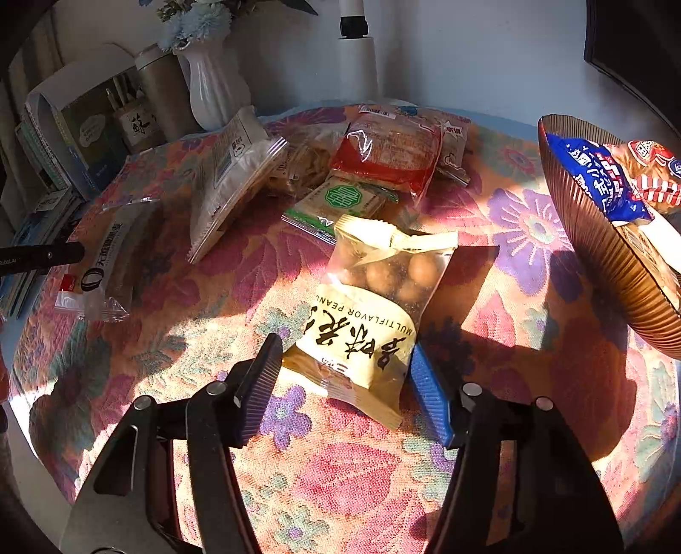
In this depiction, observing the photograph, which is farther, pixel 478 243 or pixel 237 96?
pixel 237 96

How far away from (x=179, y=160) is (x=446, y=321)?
1.206 ft

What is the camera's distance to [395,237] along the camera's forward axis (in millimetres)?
135

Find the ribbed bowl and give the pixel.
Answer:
(604, 272)

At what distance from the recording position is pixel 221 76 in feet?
0.863

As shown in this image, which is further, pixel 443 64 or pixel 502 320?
pixel 443 64

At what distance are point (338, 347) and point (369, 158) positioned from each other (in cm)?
12.4

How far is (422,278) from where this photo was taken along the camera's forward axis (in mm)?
126

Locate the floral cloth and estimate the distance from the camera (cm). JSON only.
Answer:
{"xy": [348, 477], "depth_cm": 9.2}

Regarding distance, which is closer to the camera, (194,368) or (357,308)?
(357,308)

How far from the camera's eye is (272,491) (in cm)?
8.9

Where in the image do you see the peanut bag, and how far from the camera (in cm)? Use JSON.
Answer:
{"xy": [374, 306], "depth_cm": 10.9}

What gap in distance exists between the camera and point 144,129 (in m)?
0.339

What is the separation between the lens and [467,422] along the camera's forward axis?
60mm

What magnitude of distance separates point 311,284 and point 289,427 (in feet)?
0.267

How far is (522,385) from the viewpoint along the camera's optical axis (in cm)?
10.4

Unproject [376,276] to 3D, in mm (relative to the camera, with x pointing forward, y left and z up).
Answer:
(119, -16, -1)

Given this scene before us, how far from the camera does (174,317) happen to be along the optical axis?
14.9cm

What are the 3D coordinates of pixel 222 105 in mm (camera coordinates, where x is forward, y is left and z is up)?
(290, 167, 239)

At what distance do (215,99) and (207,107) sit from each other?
0.057 feet
